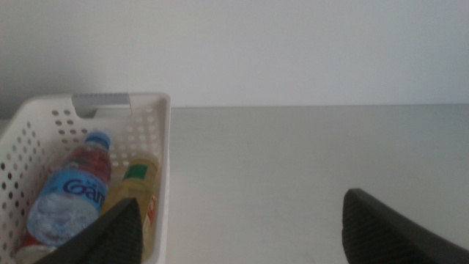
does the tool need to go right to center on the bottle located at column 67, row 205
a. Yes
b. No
b
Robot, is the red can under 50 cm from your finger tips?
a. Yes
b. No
a
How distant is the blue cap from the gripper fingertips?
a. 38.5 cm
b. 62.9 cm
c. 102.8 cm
a
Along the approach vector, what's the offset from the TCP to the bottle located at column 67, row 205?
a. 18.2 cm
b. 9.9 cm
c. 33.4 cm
a
